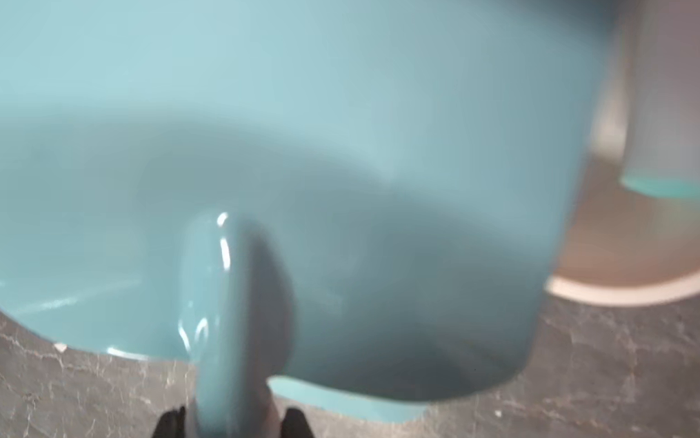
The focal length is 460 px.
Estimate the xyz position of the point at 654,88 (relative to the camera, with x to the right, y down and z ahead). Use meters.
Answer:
(0.102, -0.044, 0.192)

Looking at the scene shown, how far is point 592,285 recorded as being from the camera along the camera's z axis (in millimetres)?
181

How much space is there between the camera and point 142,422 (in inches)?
11.02

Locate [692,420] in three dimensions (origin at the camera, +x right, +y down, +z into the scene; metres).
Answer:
(0.144, 0.081, 0.261)

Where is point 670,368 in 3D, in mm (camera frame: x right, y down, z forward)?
(135, 60, 257)

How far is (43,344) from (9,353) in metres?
0.03

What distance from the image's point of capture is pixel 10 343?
0.28 m

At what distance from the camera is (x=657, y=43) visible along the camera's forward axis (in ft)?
0.63

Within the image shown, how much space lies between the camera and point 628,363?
257 mm

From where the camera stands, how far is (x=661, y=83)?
0.19m

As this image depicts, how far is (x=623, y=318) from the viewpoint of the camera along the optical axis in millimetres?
253

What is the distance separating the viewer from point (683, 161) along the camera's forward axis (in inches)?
7.45

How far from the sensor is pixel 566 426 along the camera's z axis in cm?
26.6

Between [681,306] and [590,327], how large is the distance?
0.116 ft
